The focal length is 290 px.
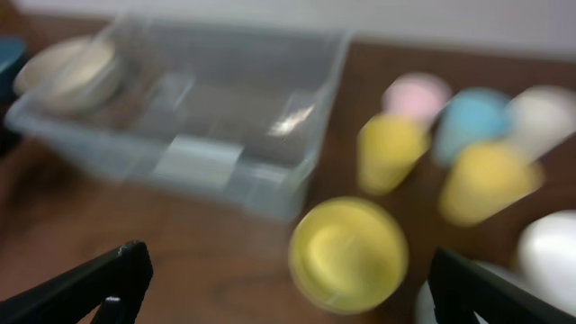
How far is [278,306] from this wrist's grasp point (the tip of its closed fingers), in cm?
26.3

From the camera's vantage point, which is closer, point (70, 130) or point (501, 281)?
point (501, 281)

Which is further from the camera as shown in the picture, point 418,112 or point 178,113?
point 178,113

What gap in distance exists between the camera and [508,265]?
1.093ft

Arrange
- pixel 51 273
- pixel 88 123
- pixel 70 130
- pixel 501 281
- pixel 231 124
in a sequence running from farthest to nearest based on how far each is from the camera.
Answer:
1. pixel 88 123
2. pixel 231 124
3. pixel 51 273
4. pixel 70 130
5. pixel 501 281

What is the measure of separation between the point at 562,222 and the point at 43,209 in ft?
2.20

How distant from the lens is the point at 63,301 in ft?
0.21

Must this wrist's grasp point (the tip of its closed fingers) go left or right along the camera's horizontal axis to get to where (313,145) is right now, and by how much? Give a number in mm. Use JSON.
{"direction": "right", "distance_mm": 28}

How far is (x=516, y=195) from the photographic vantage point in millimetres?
302

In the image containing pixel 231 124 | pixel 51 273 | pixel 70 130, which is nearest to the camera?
pixel 70 130

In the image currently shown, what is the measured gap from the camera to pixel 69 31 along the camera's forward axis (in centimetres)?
75.2

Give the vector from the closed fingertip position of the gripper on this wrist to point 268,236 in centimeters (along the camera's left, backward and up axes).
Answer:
(2.1, -28.1, -6.2)

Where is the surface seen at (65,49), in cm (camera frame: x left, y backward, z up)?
(43.2, -56.8, 21.8)

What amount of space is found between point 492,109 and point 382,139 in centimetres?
15.1

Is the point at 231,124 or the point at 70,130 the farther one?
the point at 231,124

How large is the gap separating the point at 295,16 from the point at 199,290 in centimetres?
57.6

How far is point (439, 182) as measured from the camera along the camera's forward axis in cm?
40.5

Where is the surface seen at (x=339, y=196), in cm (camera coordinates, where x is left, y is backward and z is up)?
(-7.5, -40.2, -4.9)

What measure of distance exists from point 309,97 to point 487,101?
0.849 feet

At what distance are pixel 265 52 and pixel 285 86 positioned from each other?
0.07 m

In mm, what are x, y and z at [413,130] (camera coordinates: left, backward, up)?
(-159, -362, 38)

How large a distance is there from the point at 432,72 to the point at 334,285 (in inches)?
17.19

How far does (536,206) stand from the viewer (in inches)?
14.66

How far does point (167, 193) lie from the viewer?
42.5 centimetres

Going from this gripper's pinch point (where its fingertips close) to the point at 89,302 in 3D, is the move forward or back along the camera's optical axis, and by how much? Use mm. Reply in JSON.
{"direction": "back", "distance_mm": 24}

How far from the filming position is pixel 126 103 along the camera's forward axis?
551 millimetres

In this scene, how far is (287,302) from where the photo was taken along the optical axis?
1.072 ft
